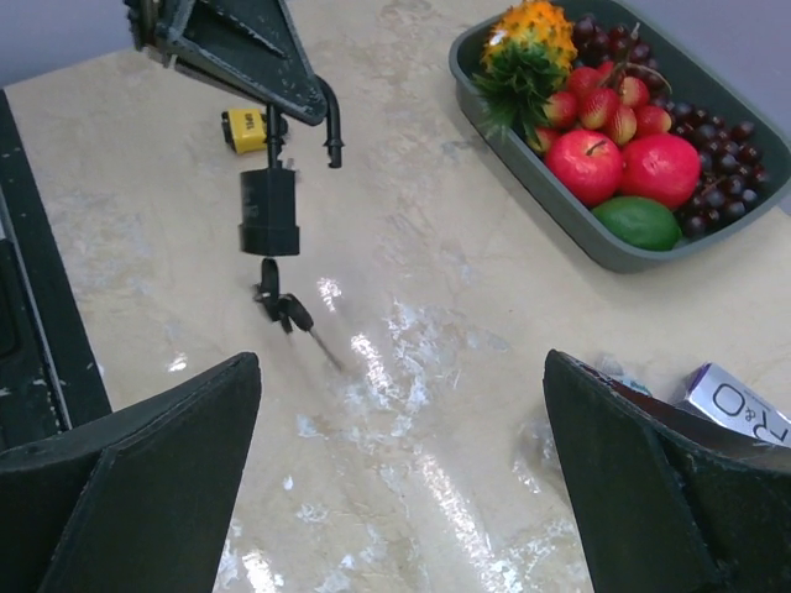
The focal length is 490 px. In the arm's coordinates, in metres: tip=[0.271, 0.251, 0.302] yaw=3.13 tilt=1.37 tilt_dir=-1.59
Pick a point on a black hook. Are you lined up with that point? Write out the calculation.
Black hook: pixel (333, 121)
Where the gripper would land if lowered vertically: (391, 489)
Offset right in the picture ≈ -0.038 m
Offset up in the picture ≈ 0.165 m
Picture right, in the arm's axes = (cos(yaw), sin(yaw)) = (cos(3.13), sin(3.13)) = (-1.000, 0.012)
Picture up, in the arm's axes = (-sin(yaw), cos(yaw)) = (-0.012, -1.000)
Move = offset right × picture right + offset up × picture up = -0.038 × (-1.000, 0.012) + 0.165 × (-0.012, -1.000) = (0.036, -0.165) m
New position = tip + move = (0.271, 0.251) + (0.036, -0.165) = (0.307, 0.086) m
Distance to move = √(0.036² + (-0.165)²) = 0.169 m
Lined up (within 0.02 m)? 0.169 ≥ 0.02, so no
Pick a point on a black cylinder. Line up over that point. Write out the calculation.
Black cylinder: pixel (270, 210)
Where the gripper would land if lowered vertically: (391, 489)
Offset right in the picture ≈ -0.066 m
Offset up in the picture ≈ 0.105 m
Picture right, in the arm's axes = (cos(yaw), sin(yaw)) = (cos(3.13), sin(3.13)) = (-1.000, 0.012)
Picture up, in the arm's axes = (-sin(yaw), cos(yaw)) = (-0.012, -1.000)
Move = offset right × picture right + offset up × picture up = -0.066 × (-1.000, 0.012) + 0.105 × (-0.012, -1.000) = (0.065, -0.106) m
New position = tip + move = (0.271, 0.251) + (0.065, -0.106) = (0.336, 0.145) m
Distance to move = √(0.065² + (-0.106)²) = 0.124 m
Lined up before moving (within 0.02 m)? 0.124 ≥ 0.02, so no
